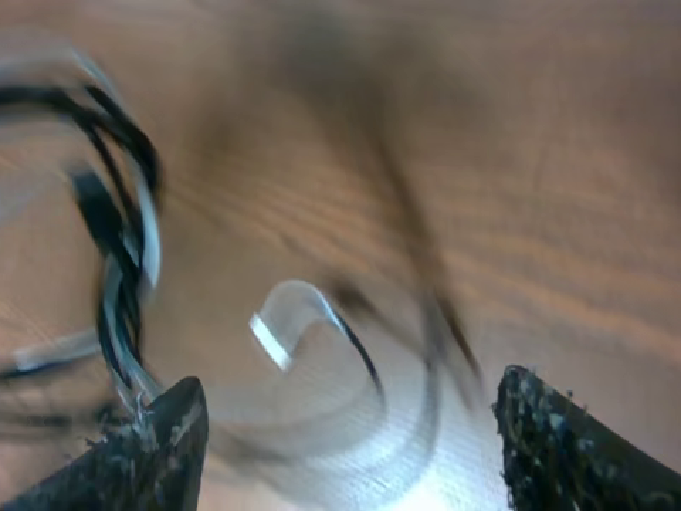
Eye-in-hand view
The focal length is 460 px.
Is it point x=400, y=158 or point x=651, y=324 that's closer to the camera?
For point x=400, y=158 versus point x=651, y=324, closer to the camera is point x=651, y=324.
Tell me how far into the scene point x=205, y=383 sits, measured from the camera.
The depth of point x=205, y=383 is 39.0 centimeters.
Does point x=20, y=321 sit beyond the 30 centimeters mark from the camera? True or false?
true
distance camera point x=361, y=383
The range from the camera to point x=361, y=383 is 32.3 centimeters.
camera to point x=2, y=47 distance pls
The distance from the camera to point x=2, y=47 is 69.4 centimeters.
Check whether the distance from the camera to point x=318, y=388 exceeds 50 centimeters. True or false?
false
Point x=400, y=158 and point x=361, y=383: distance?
The Euclidean distance from point x=400, y=158 to point x=361, y=383 measures 16.5 centimeters.
